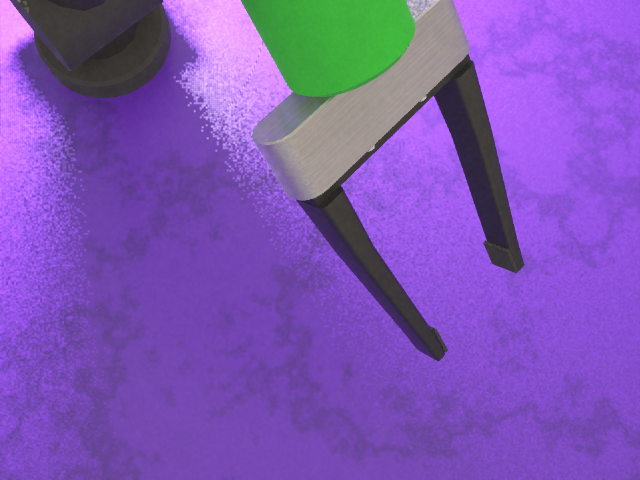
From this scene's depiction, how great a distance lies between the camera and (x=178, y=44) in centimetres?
84.3

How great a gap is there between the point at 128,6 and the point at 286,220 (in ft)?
0.842

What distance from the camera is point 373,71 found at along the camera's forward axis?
294 mm

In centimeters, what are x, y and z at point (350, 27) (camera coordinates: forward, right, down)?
(28.2, 1.1, -7.8)

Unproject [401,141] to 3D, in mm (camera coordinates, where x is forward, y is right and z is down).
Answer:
(816, 86, -104)

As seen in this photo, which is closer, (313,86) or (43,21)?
(313,86)

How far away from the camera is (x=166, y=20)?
0.819m

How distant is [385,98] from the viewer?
321 millimetres

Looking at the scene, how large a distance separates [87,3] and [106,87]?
115 millimetres

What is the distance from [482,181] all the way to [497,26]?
520mm

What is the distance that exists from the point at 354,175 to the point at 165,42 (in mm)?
245

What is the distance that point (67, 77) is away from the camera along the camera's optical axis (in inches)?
31.34

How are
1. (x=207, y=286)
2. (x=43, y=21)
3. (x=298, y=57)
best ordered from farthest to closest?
(x=207, y=286), (x=43, y=21), (x=298, y=57)

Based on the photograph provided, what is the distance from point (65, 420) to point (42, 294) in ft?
0.417

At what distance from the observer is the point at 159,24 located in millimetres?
810

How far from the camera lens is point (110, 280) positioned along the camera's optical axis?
2.548 feet

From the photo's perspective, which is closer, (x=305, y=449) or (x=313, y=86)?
(x=313, y=86)

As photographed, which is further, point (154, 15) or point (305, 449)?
point (154, 15)

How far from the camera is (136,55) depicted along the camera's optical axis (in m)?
0.801

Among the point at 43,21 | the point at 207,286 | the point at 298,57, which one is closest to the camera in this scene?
the point at 298,57

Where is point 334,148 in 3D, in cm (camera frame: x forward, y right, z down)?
(31.2, 0.6, -3.7)

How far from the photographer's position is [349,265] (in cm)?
35.9

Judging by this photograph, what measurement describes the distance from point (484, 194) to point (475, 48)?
1.625ft
